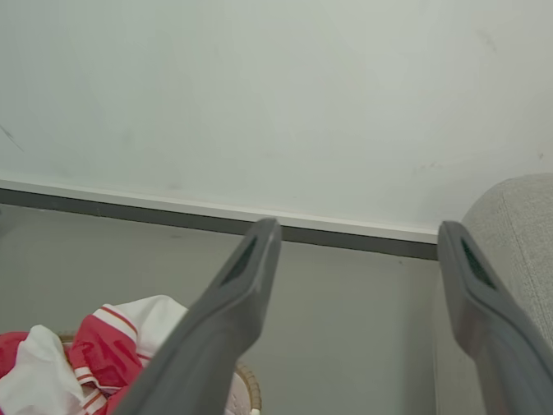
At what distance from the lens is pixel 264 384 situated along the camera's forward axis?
593mm

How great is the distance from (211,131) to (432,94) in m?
0.396

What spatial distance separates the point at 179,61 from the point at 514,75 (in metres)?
0.539

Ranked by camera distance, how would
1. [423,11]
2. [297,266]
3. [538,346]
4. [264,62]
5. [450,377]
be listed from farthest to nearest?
[297,266]
[264,62]
[423,11]
[450,377]
[538,346]

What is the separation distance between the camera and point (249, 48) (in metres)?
0.661

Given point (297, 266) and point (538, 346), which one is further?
point (297, 266)

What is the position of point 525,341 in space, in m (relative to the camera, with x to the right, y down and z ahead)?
(0.044, 0.024, 0.065)

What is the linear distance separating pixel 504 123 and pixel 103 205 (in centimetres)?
81.4

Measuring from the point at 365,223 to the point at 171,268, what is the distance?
376mm

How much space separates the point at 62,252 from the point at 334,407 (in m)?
0.611

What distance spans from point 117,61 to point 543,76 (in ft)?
2.281

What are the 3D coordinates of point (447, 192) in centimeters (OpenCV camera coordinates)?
(30.5, -2.7, 68.5)

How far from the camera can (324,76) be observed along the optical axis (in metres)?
0.644

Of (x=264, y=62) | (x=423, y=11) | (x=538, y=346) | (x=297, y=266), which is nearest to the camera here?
(x=538, y=346)

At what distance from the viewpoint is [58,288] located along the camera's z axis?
78.8 cm

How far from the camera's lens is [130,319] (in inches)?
18.47

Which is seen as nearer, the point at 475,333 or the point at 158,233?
the point at 475,333

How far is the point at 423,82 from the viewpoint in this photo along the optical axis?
597 mm

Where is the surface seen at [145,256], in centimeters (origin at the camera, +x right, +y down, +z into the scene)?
(-24.7, 9.5, 84.3)

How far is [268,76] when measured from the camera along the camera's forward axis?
674mm

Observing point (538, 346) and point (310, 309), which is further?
point (310, 309)

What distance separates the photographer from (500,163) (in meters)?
0.623

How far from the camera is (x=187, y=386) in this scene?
7.1 cm
